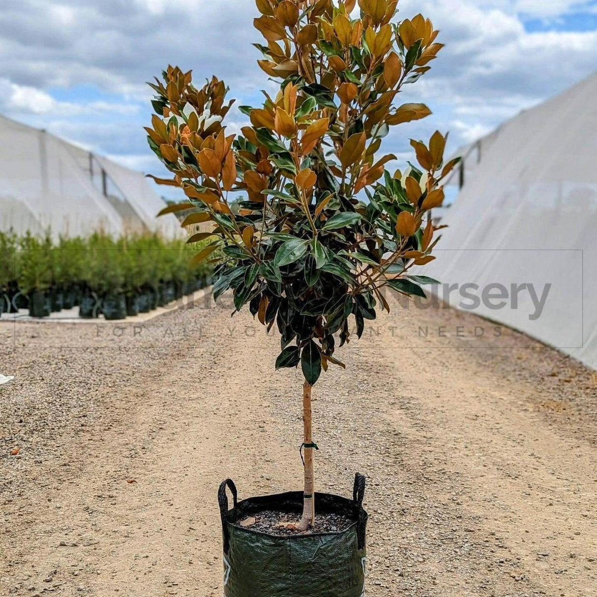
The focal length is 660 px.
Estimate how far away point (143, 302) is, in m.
8.836
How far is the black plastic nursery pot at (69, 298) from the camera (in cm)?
876.6
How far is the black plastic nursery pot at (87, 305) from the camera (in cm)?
821.1
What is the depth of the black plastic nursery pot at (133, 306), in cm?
854.7
